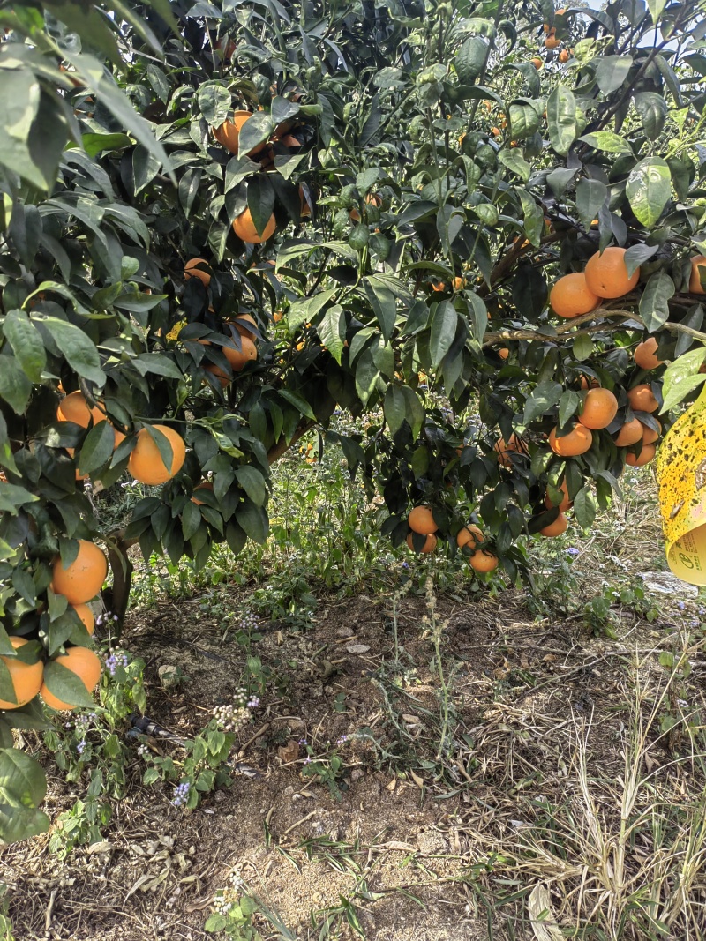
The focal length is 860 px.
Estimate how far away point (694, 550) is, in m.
0.974
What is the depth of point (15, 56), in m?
0.549
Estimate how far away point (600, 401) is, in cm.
127.0
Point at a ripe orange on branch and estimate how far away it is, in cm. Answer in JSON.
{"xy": [80, 574], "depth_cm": 100.2}
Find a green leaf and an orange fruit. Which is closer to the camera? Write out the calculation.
Green leaf: pixel (116, 102), depth ~ 50.9 cm
Orange fruit: pixel (81, 670), depth ~ 99.5 cm
Depths: 50.9 < 99.5
Answer: green leaf
